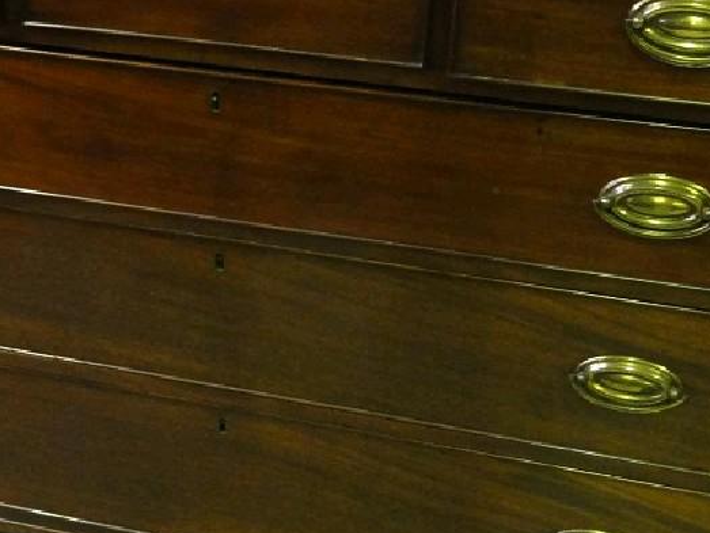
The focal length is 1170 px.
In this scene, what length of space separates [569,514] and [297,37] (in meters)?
0.59

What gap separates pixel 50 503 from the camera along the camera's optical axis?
1434mm

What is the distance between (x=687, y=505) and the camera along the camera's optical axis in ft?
4.06

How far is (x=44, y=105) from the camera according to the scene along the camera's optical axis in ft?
3.90

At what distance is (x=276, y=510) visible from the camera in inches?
53.7

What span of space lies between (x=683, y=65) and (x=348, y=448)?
0.54m

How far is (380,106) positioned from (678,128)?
269mm

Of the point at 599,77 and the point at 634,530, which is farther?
the point at 634,530

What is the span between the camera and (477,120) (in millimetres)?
1102

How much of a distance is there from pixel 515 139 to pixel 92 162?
17.1 inches

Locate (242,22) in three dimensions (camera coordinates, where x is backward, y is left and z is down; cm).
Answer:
(-111, 11, -23)

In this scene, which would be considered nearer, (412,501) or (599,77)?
(599,77)

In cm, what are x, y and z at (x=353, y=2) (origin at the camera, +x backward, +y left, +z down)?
(-108, 0, -24)

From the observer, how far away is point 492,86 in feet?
3.55

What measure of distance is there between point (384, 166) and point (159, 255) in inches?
10.7

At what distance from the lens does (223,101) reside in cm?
115

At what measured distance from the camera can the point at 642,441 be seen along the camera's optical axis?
1.22 meters

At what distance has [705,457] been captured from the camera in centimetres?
121

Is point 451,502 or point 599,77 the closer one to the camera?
point 599,77

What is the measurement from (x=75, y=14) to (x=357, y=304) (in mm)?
407

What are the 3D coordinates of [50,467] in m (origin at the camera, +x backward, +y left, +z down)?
(-1.41, 0.37, 0.25)
